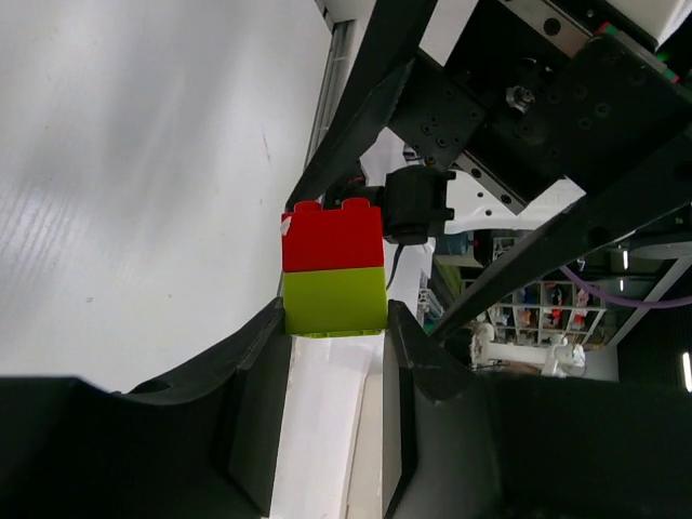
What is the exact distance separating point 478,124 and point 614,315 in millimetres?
6312

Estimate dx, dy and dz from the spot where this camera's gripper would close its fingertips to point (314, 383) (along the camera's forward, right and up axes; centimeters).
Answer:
(36.2, -3.3, -12.8)

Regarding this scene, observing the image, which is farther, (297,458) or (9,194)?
(297,458)

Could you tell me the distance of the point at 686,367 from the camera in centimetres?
408.8

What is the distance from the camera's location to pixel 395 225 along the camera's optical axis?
48.5 centimetres

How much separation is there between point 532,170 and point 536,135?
0.096ft

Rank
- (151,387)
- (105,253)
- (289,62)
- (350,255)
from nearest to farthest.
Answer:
1. (151,387)
2. (350,255)
3. (105,253)
4. (289,62)

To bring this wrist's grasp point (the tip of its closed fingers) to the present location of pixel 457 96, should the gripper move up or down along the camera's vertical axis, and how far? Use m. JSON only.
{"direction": "up", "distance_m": 0.090}

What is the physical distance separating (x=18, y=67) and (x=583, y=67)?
26.5 centimetres

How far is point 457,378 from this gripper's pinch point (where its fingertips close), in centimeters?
7.5

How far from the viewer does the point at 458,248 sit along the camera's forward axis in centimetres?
433.3

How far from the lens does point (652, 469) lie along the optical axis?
3.0 centimetres

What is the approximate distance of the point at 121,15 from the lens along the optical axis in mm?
273

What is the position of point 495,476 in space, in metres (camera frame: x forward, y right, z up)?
(0.034, 0.012, -0.017)

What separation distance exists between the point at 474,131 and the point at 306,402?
1.275ft

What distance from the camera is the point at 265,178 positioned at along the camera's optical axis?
0.423m

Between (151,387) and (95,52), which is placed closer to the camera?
(151,387)

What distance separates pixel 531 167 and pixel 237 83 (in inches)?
11.32

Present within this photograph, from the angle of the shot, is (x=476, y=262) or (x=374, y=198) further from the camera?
(x=476, y=262)

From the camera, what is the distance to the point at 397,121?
21.6 cm

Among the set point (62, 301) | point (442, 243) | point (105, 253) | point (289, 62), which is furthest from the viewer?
point (442, 243)

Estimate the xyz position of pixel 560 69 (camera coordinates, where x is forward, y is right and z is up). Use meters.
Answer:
(0.159, 0.081, 0.073)

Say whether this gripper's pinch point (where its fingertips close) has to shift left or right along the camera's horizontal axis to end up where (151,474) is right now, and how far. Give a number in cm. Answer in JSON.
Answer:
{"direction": "left", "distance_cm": 1.9}

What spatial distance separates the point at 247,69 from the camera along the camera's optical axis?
1.296 feet

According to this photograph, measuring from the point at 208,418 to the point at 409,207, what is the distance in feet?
1.415

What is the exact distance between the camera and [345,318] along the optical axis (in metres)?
0.129

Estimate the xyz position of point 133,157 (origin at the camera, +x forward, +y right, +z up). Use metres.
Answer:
(0.283, -0.143, 0.071)
